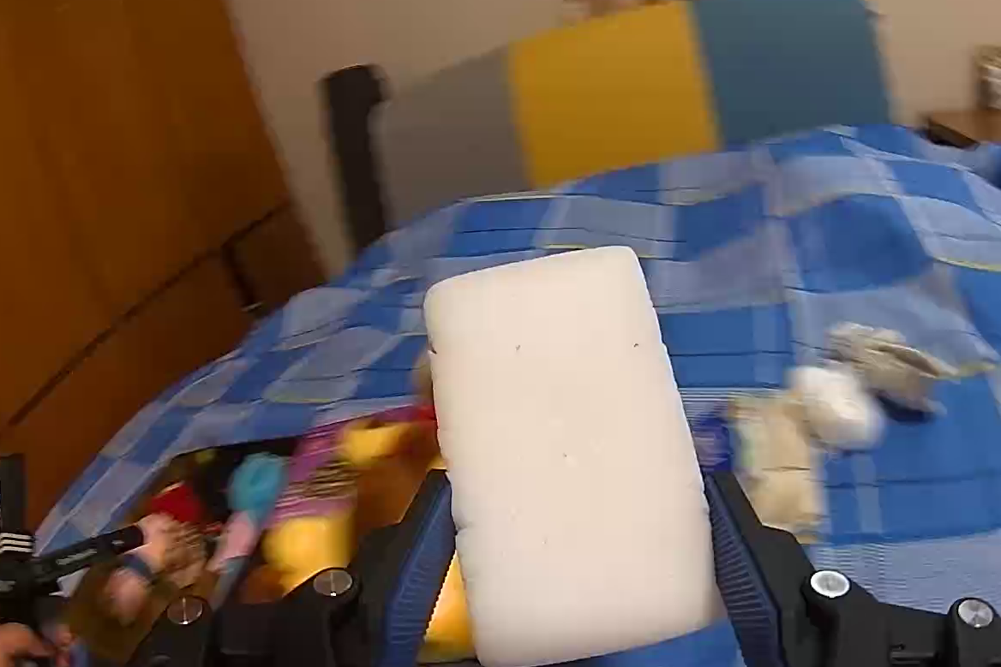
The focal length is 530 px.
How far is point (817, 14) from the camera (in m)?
0.807
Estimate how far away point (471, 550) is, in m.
0.104
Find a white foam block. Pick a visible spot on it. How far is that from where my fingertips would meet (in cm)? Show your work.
Where the fingertips would meet: pixel (582, 483), depth ≈ 12.9 cm
White foam block: pixel (564, 434), depth ≈ 11.4 cm
Ahead = object depth - fingertip depth = 11.4 - 12.9 = -1.5 cm
Right of the fingertips ≈ -0.4 cm
Down from the fingertips ≈ -1.5 cm
Total distance = √(ahead² + right² + down²) = √((-1.5)² + (-0.4)² + (-1.5)²) = 2.2 cm
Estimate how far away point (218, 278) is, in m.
1.158
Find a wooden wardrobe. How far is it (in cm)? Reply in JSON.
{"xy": [130, 291], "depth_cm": 88.3}
